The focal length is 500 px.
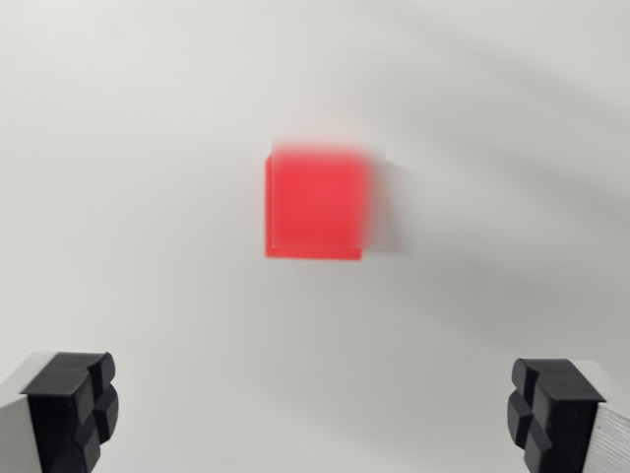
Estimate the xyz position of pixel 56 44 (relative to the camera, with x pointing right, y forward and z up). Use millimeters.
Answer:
(-154, 290, 112)

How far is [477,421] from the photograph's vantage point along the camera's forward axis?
14.20 inches

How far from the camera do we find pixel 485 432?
1.191ft

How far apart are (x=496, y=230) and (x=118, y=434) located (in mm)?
301

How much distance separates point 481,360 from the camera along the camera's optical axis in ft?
1.138

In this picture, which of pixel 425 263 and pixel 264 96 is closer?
pixel 264 96

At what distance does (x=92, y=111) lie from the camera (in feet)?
0.989

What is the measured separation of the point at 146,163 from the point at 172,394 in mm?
164

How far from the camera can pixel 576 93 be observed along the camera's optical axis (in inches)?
11.71

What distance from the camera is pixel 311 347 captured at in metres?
0.345

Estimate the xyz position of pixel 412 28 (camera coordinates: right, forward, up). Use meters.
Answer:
(0.052, 0.288, 0.121)

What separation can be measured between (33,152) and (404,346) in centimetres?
26.8

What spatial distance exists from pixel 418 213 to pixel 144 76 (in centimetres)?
18.6

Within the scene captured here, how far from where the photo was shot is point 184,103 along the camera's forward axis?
0.300 meters

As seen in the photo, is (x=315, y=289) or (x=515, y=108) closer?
(x=515, y=108)

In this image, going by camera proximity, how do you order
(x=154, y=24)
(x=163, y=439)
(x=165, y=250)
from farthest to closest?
(x=163, y=439), (x=165, y=250), (x=154, y=24)

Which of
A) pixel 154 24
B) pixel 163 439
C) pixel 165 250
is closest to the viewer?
pixel 154 24

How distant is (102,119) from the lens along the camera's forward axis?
30.3cm

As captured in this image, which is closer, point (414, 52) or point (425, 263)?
point (414, 52)

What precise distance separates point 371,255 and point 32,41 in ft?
0.782

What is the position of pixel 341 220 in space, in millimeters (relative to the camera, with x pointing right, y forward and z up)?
(10, 268, 10)

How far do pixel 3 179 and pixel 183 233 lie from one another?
0.375ft

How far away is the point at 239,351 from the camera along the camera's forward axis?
346 millimetres
